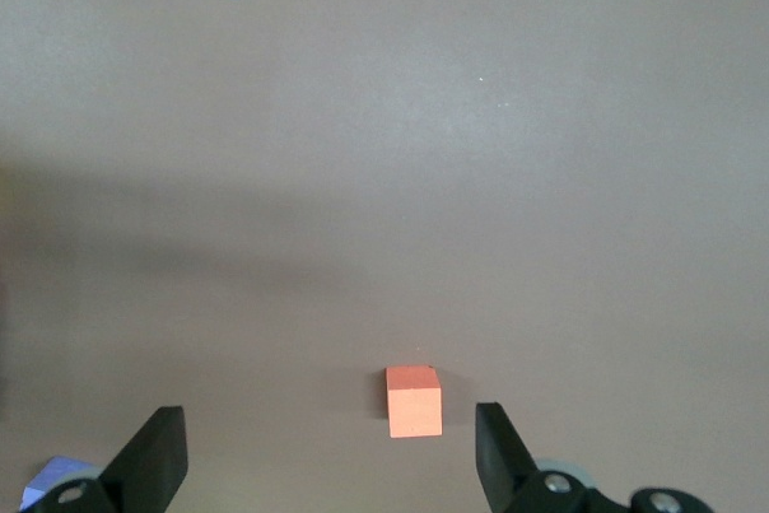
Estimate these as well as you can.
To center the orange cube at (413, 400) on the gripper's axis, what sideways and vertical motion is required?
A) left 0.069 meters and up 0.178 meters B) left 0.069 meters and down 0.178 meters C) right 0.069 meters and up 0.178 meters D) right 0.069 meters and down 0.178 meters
D) right 0.069 meters and down 0.178 meters

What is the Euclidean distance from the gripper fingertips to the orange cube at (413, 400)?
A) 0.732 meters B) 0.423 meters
B) 0.423 meters

